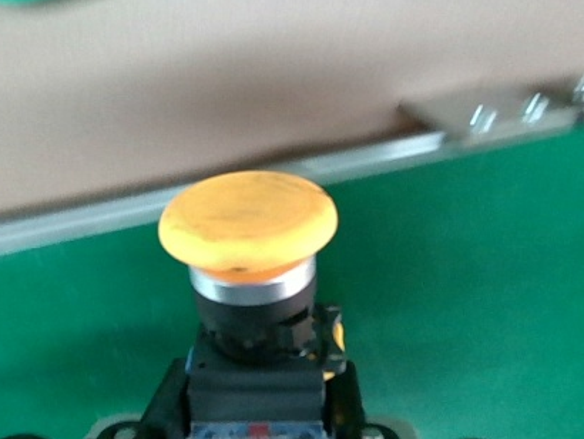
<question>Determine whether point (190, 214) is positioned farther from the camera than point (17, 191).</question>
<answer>No.</answer>
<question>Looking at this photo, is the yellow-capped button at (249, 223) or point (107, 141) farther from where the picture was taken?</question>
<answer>Point (107, 141).</answer>
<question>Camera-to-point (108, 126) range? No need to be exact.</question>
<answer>About 21 centimeters.</answer>
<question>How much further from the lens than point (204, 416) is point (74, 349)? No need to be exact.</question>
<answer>About 3 centimeters.</answer>
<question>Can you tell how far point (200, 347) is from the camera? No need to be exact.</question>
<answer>About 14 centimeters.</answer>
